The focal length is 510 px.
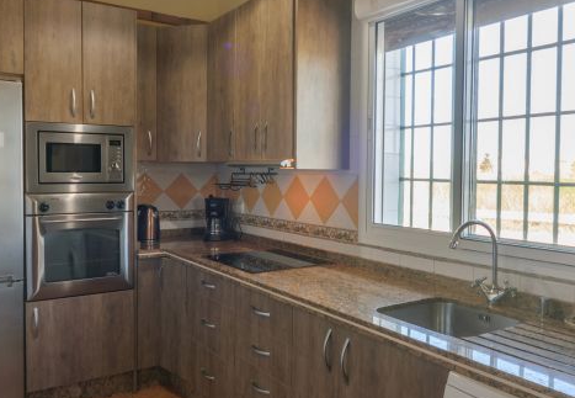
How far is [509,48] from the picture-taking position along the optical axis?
2.03 meters

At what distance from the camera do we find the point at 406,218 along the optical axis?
99.7 inches

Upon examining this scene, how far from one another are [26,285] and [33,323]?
0.22m

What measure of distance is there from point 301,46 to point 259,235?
1465 mm

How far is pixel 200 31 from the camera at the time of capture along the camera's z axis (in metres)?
3.36

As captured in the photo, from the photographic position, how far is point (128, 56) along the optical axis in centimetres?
307

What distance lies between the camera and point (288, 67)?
257 cm

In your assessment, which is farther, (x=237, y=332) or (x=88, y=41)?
(x=88, y=41)

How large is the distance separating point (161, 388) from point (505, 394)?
250 centimetres

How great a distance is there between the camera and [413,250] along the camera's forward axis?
2.36 m

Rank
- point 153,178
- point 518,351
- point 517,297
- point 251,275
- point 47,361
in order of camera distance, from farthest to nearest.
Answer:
point 153,178, point 47,361, point 251,275, point 517,297, point 518,351

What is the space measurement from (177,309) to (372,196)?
1.35 metres

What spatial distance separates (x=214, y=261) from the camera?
2.71m

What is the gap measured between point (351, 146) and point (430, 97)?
50 centimetres

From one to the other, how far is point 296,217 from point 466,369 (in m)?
1.89

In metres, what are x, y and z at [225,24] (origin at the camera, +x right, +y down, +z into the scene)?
(-0.38, -1.08, 3.13)

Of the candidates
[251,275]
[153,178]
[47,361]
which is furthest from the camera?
[153,178]

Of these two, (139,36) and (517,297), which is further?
(139,36)

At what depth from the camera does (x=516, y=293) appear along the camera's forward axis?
1888 mm

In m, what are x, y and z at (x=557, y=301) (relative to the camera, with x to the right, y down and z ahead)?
(0.93, 0.35, 1.77)

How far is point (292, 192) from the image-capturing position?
3.21 meters

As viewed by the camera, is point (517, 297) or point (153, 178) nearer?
point (517, 297)

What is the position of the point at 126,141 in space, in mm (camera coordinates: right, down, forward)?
(-976, -350, 3067)
